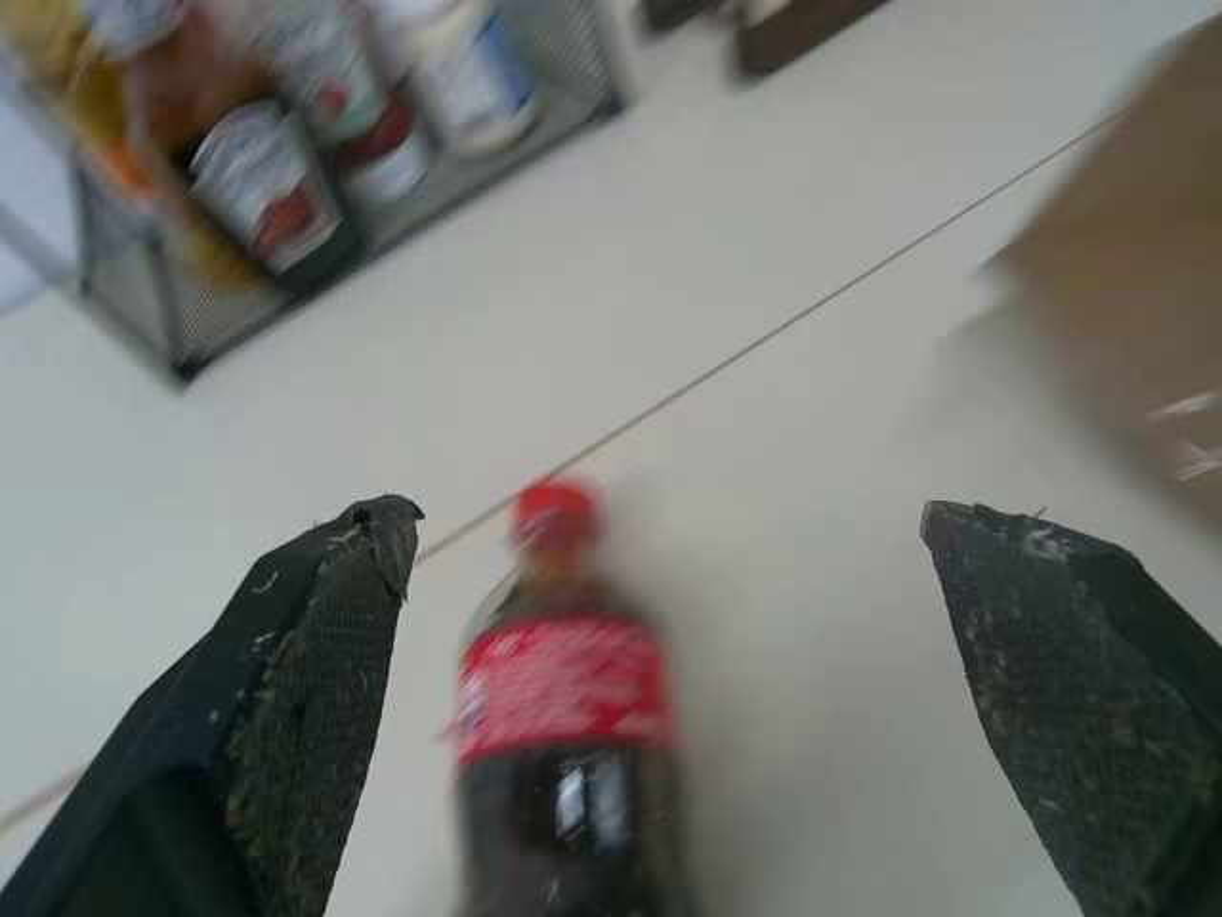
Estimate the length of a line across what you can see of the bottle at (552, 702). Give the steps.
True span ≈ 5.5 cm
Edge pixels: (457, 707), (669, 696)
Span in the image = √((669 - 457)² + (707 - 696)²) = 212 px
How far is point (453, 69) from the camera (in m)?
0.41
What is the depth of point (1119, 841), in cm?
6.5
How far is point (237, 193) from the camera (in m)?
0.39
